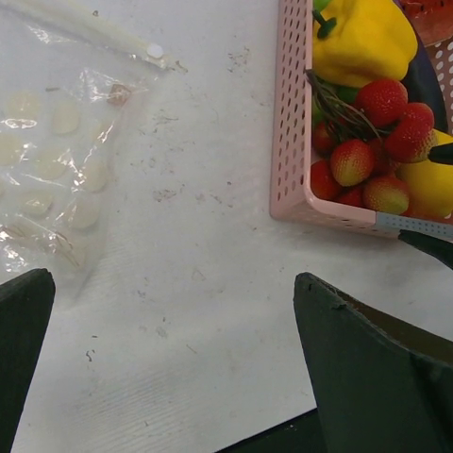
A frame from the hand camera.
If the arm slides the lemon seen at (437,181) to the right in the image, does that move it toward or away from the yellow pepper seen at (364,38)? away from
If someone pokes the left side of the yellow pepper seen at (364,38) from the camera's perspective, does it slide closer or farther with respect to the lemon? closer
